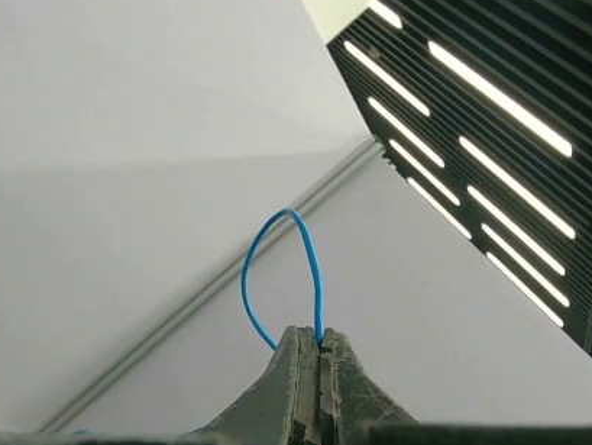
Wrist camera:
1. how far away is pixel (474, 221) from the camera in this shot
432.4 centimeters
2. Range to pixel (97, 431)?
113.7 centimeters
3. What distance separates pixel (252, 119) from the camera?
96.2 centimeters
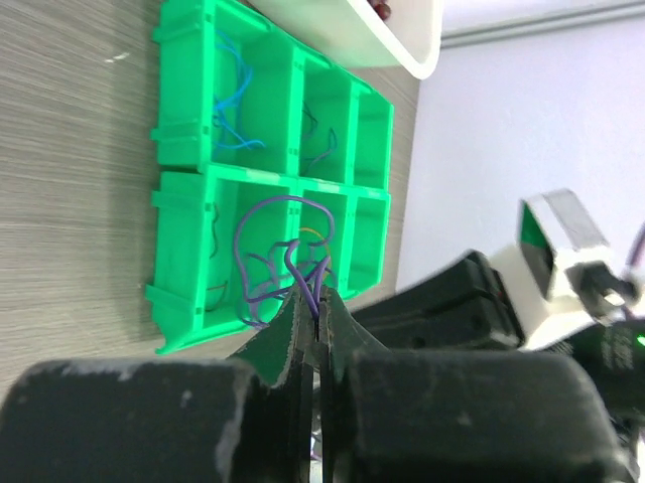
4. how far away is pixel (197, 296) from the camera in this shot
33.4 centimeters
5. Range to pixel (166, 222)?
36.4 centimeters
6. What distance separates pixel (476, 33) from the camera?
86.2 centimeters
